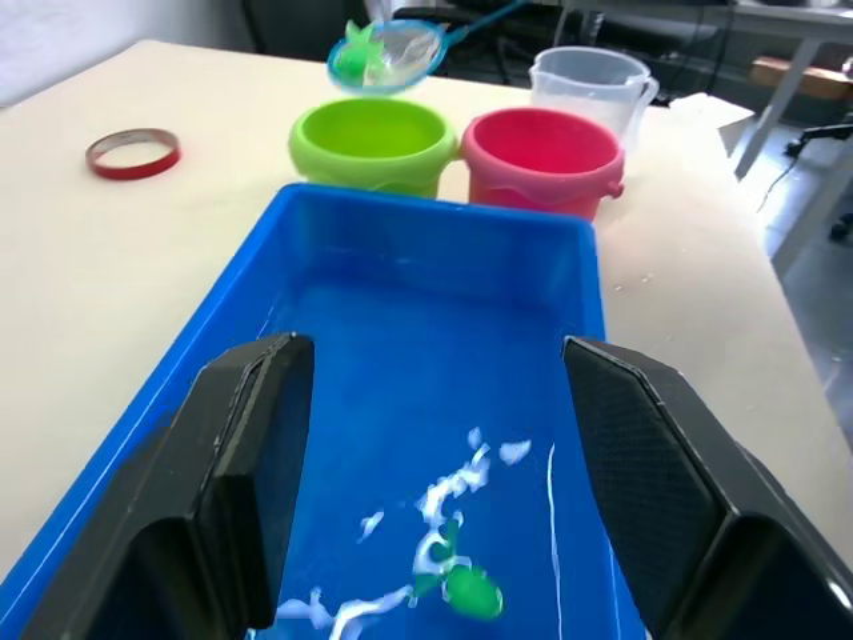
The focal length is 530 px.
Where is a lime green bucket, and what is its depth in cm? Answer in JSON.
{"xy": [363, 143], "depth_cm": 42.0}
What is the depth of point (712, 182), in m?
0.517
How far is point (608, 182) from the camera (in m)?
0.344
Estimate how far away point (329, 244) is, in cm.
34.0
